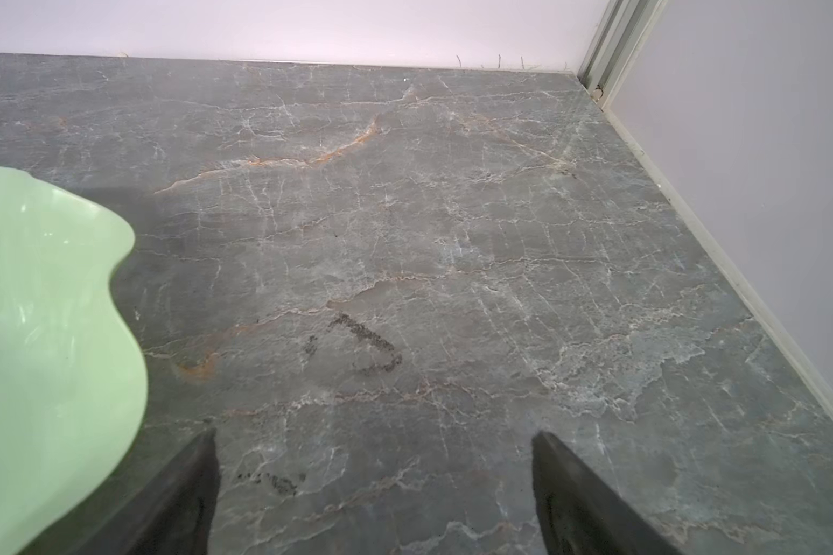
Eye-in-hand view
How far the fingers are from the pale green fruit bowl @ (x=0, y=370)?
Approximately 0.183 metres.

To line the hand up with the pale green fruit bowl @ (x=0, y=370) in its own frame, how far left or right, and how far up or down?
0.168 metres to the left; 0.034 metres down.

